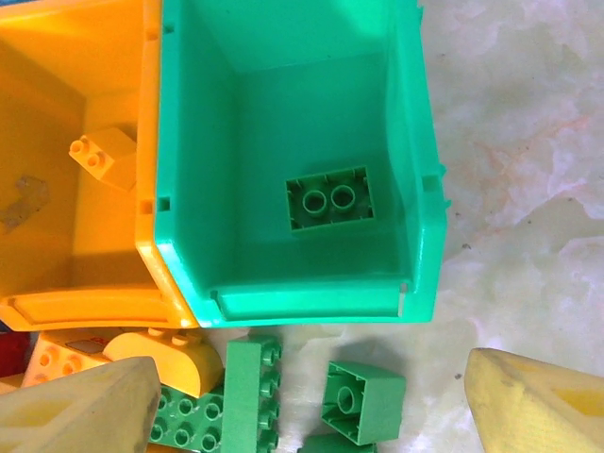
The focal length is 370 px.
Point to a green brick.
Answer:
(327, 198)

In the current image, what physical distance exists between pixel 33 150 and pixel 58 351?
12.5 centimetres

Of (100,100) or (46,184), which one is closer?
(46,184)

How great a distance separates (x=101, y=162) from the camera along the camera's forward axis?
22.6 cm

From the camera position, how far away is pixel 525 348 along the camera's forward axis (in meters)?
0.197

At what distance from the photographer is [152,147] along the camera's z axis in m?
0.170

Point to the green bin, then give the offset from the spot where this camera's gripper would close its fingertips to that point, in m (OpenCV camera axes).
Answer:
(189, 142), offset (-0.058, -0.077, 0.085)

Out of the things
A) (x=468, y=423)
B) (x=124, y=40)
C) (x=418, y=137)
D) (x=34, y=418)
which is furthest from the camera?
(x=124, y=40)

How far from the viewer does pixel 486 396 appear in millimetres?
83

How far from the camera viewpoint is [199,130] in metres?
0.190

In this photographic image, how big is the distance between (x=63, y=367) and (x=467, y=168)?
0.258 m

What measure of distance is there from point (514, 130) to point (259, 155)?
157 millimetres

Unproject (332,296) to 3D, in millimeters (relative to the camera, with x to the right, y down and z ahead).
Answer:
(14, 34, 181)

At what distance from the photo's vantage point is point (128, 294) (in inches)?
7.75

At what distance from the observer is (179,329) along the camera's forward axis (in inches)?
8.60

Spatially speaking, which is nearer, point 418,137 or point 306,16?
point 418,137

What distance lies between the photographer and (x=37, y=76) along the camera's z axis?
23.3 cm

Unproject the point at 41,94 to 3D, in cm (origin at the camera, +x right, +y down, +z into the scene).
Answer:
(-17.2, -8.6, 23.7)

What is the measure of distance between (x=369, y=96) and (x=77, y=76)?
197 mm
